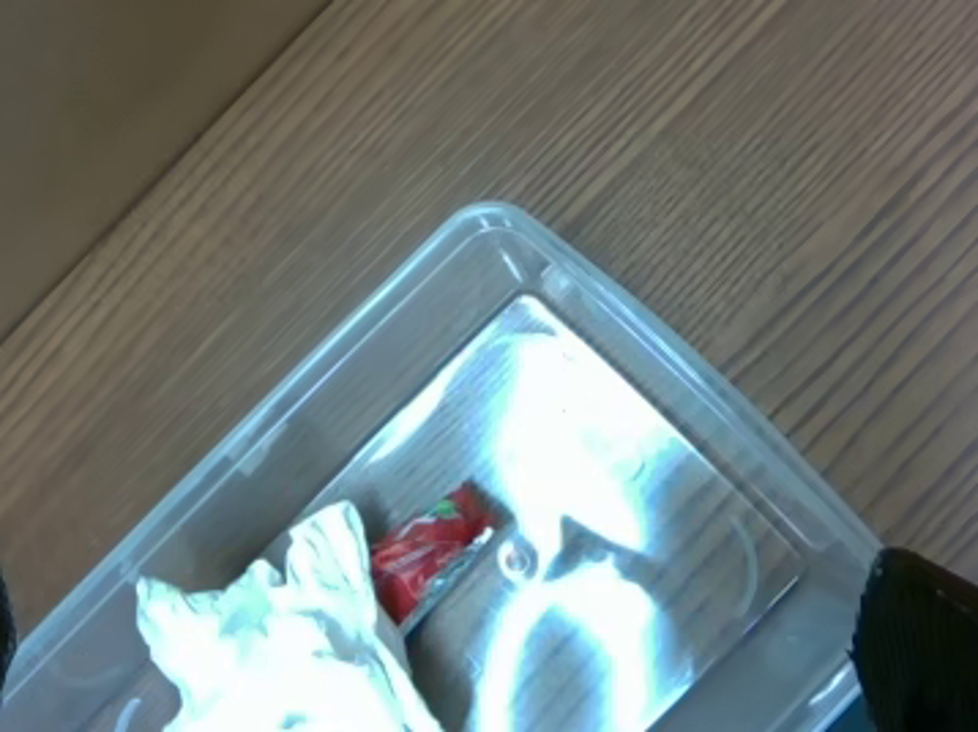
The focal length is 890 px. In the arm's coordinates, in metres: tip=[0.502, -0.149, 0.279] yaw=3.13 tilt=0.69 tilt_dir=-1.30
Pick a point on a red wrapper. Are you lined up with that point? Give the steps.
Red wrapper: at (427, 544)
Spot straight below the gripper: (586, 506)
Gap right in the image ≈ -0.062 m
Gap up in the image ≈ -0.016 m
Image right, in the arm's axes = (cos(yaw), sin(yaw)) = (cos(3.13), sin(3.13)) = (-1.000, 0.012)
Image up, in the arm's axes = (-sin(yaw), cos(yaw)) = (-0.012, -1.000)
Move = gap right × image right + gap up × image up = -0.062 × (-1.000, 0.012) + (-0.016) × (-0.012, -1.000) = (0.062, 0.015) m
Target = tip + move = (0.502, -0.149) + (0.062, 0.015) = (0.564, -0.134) m
Distance to move = √(0.062² + 0.015²) = 0.064 m
Lined up (within 0.02 m)? 0.064 ≥ 0.02, so no
